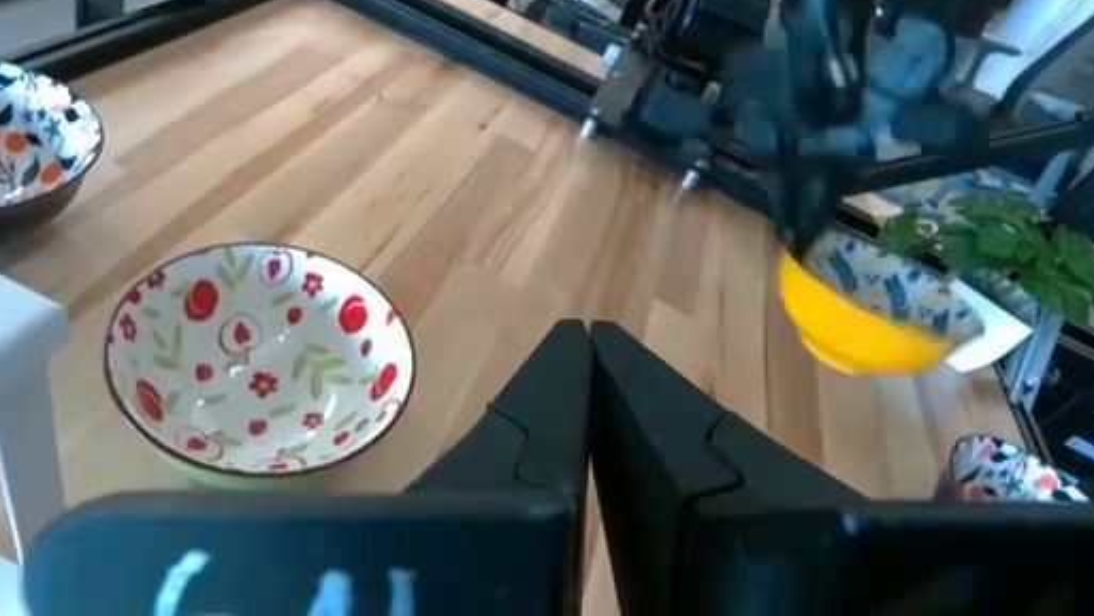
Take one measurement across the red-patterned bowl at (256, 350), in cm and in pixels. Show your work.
True size ~ 11.9 cm
Edges: (103, 367), (412, 351)
Size in the image = sqrt((412 - 103)**2 + (367 - 351)**2) = 309 px
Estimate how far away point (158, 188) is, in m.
0.403
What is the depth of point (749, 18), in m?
0.578
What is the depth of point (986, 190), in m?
0.587
